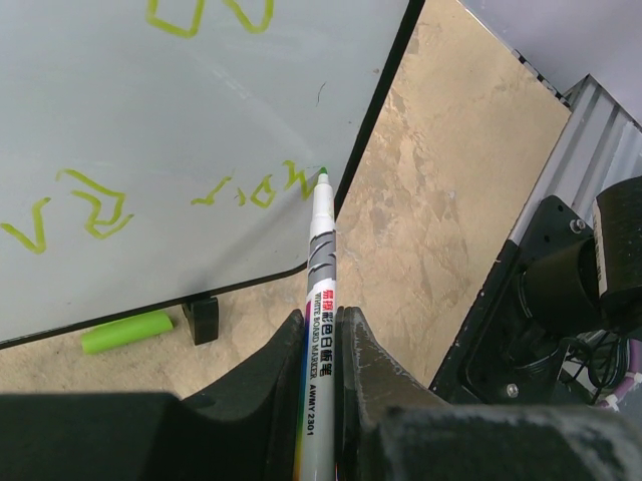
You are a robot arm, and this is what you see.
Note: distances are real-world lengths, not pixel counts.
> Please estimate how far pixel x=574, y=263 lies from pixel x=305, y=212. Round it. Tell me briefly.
Just about 19 centimeters.
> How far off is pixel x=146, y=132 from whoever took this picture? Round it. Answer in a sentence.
It's 13 centimeters away.
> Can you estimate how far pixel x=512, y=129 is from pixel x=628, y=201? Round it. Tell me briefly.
Roughly 19 centimeters.
